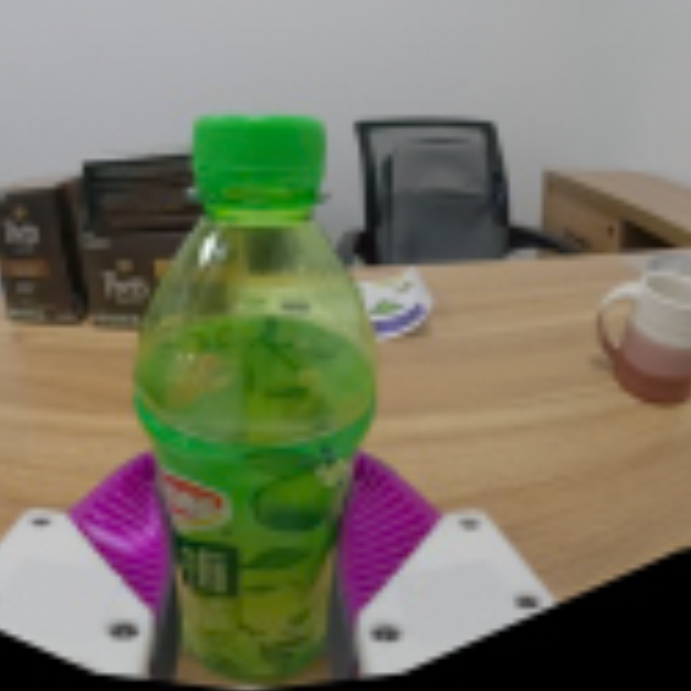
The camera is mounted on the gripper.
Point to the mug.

(660, 323)

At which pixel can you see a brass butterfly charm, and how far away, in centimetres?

I don't see the brass butterfly charm anywhere in the frame.

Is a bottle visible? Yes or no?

Yes.

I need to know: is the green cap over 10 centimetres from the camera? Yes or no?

No.

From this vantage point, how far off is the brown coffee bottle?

There isn't a brown coffee bottle in this view.

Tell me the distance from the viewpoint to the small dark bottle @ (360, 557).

I can't tell, because I don't see any small dark bottle.

